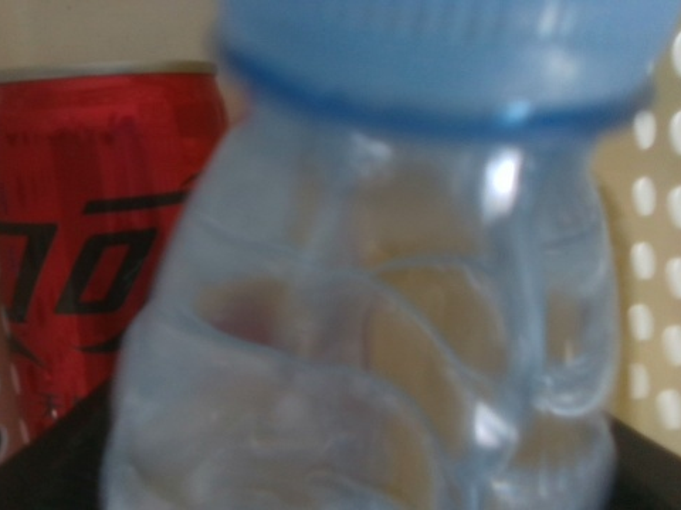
Depth to the spot at pixel [151, 315], please. No need to be exact. Reply in plain English. -> 162 mm from the camera.
Depth to the red can @ [91, 269], please. No need to be exact. Reply in plain English. -> 165 mm from the camera.
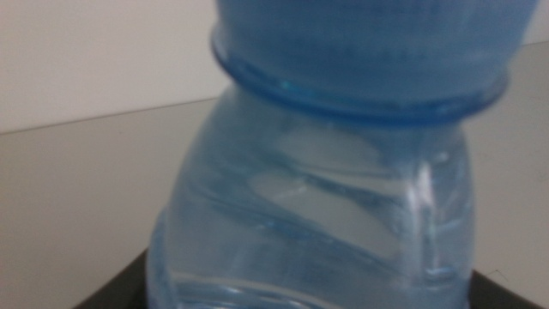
Depth to the bottle @ [334, 197], please. No need to be exact. Reply in plain English. -> 250 mm from the camera.
Depth to the spot at pixel [534, 175], please. No need to be exact. Reply in plain English. -> 287 mm from the camera.
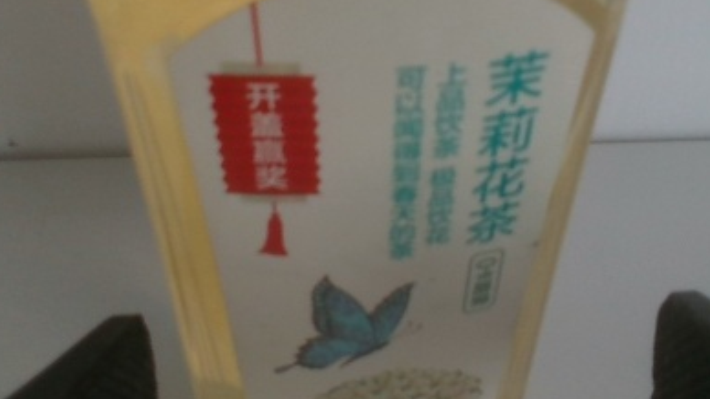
Depth to the jasmine tea bottle @ [348, 154], please. No need to be exact. Reply in plain English. -> 96 mm from the camera.
Depth to the spot at pixel [449, 376], please. No need to be exact. Reply in plain English. -> 133 mm from the camera.
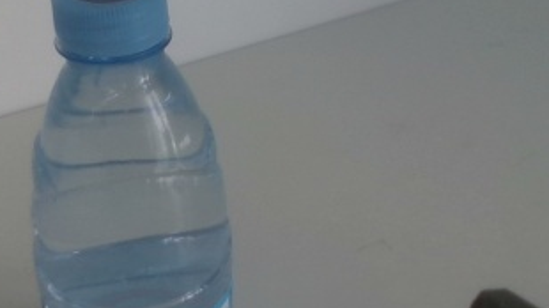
Depth to the spot at pixel [218, 15], please. No need to be exact. Reply in plain English. -> 540 mm from the camera.
Depth to the spot at pixel [135, 257], please. No need to be exact. Reply in plain English. -> 243 mm from the camera.
